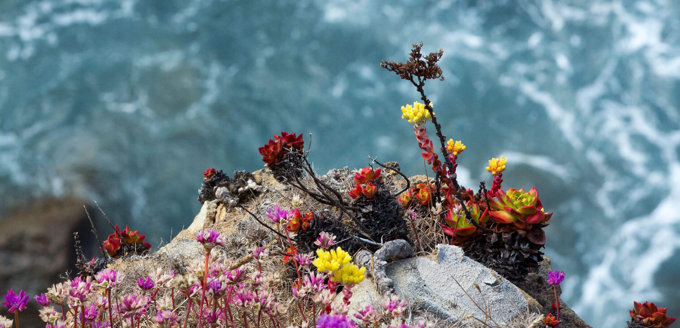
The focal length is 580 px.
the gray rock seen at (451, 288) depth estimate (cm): 82.1
